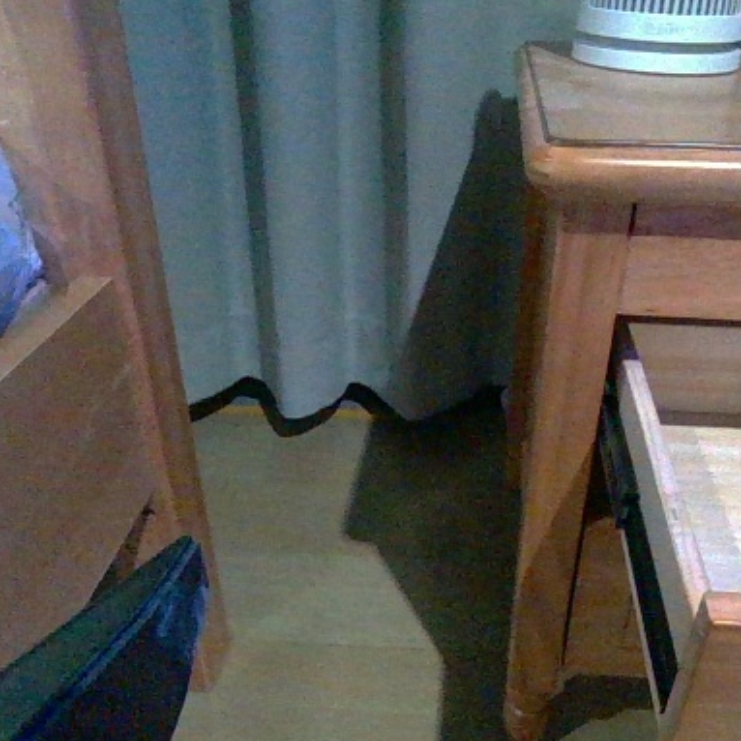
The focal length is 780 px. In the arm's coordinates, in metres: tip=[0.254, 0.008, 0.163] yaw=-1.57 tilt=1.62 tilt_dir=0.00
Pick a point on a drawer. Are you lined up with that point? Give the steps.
Drawer: at (734, 503)
Going straight down, the gripper lands: below the picture
Offset right in the picture: about 0.147 m
Offset up in the picture: about 0.247 m
Picture right, in the arm's axes = (cos(yaw), sin(yaw)) = (cos(-1.57), sin(-1.57)) = (0.001, -1.000)
Picture up, in the arm's axes = (-sin(yaw), cos(yaw)) = (1.000, 0.001)
Move = offset right * picture right + offset up * picture up = 0.147 * (0.001, -1.000) + 0.247 * (1.000, 0.001) = (0.247, -0.147) m
Target = tip + move = (0.254, 0.008) + (0.247, -0.147) = (0.501, -0.139) m
Length of the move = sqrt(0.247^2 + (-0.147)^2) = 0.287 m
Lined up (within 0.02 m)? 0.287 >= 0.02, so no
